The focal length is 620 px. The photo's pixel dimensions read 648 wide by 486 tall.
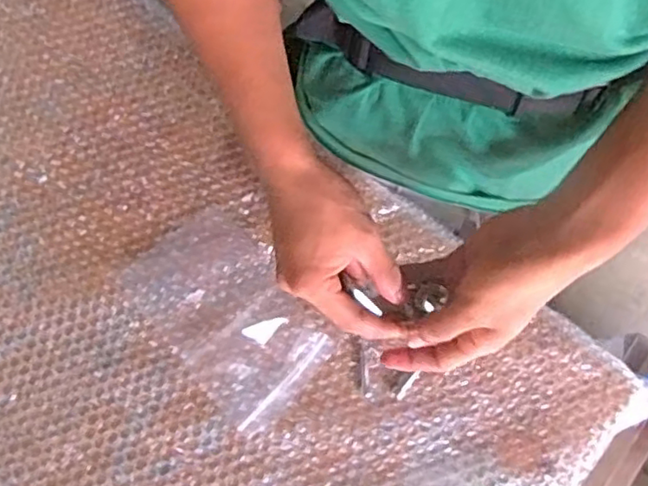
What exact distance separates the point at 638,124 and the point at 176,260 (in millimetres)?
380

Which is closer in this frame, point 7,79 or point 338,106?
point 338,106

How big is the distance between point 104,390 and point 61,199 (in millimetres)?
179

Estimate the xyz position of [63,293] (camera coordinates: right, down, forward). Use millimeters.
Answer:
(-230, 45, 551)

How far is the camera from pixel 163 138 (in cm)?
58.8

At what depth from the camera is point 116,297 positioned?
1.801ft

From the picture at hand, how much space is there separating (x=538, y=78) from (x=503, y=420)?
12.15 inches

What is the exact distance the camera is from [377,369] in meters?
0.541

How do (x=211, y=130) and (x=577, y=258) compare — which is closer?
(x=577, y=258)

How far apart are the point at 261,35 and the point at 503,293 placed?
0.230 metres

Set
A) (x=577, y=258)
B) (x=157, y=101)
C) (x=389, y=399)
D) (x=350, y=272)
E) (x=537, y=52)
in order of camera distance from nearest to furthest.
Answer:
(x=537, y=52)
(x=577, y=258)
(x=350, y=272)
(x=389, y=399)
(x=157, y=101)

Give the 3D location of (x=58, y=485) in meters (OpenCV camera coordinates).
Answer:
(-0.223, 0.203, 0.522)

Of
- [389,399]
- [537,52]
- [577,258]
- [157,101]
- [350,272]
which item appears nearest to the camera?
[537,52]

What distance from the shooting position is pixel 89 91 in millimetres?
597

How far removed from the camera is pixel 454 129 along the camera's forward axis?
43.4 cm

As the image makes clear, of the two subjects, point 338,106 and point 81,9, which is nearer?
point 338,106

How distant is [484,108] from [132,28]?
374mm

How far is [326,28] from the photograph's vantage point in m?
0.431

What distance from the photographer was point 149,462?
526mm

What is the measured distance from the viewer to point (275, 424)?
0.530 metres

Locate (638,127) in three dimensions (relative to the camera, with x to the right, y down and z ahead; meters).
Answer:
(0.189, -0.069, 0.373)

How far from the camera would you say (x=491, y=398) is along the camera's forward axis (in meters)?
0.541

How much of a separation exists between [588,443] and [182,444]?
34.6cm
